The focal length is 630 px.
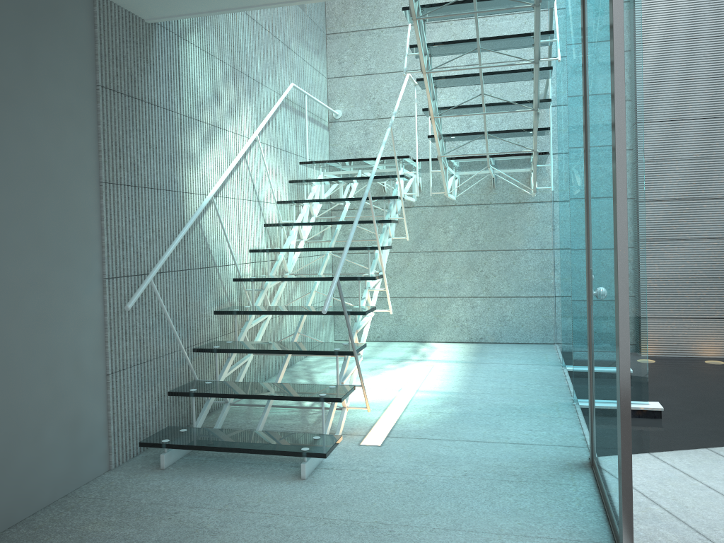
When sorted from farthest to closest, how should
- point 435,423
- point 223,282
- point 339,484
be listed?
point 223,282
point 435,423
point 339,484

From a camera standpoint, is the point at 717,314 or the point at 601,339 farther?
the point at 717,314

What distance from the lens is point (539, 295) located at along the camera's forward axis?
5.35 m

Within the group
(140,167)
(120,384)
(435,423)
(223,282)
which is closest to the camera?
(120,384)

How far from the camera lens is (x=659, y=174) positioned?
16.2ft

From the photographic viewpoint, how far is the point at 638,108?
3387 millimetres

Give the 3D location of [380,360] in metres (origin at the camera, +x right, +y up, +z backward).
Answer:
(0.14, -0.86, -4.82)

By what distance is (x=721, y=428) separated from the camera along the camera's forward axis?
316 cm

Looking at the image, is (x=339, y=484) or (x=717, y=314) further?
(x=717, y=314)

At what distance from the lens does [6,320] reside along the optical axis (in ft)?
6.99

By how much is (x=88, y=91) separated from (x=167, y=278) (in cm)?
96

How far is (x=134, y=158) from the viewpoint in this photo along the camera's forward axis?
9.33 ft

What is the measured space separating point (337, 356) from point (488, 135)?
2.07 meters

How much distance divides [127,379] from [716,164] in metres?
4.48

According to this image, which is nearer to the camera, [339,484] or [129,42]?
[339,484]

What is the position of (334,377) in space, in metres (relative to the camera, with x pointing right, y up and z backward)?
(-0.19, -0.87, -4.28)

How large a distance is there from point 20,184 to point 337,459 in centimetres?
165

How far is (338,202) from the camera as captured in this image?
425 centimetres

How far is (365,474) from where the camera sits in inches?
99.0

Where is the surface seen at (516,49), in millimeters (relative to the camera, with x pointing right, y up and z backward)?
(1318, 1706, -5348)

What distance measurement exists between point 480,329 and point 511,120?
1822 mm

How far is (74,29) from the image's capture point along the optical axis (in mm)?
2494

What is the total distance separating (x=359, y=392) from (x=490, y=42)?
2.24 m
